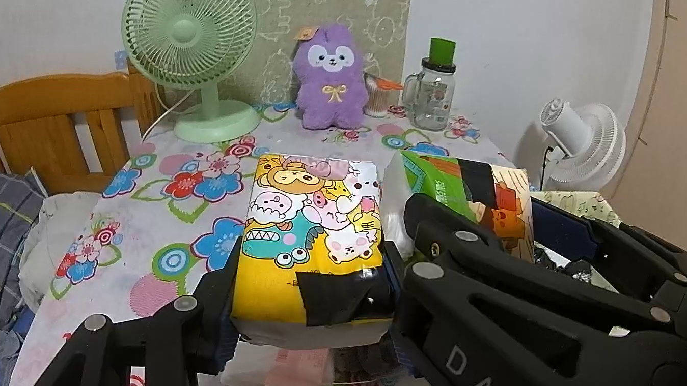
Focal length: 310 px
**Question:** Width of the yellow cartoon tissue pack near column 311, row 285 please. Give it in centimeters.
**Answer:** 4.7 centimeters

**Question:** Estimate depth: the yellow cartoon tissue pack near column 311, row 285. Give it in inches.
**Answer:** 3.5 inches

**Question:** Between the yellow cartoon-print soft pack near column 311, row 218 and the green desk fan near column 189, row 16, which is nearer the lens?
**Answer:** The yellow cartoon-print soft pack

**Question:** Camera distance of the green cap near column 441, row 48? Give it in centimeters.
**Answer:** 54.5 centimeters

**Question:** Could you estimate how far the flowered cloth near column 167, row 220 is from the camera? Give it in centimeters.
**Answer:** 37.1 centimeters

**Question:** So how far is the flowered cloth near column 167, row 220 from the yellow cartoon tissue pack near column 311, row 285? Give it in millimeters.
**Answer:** 341 millimeters

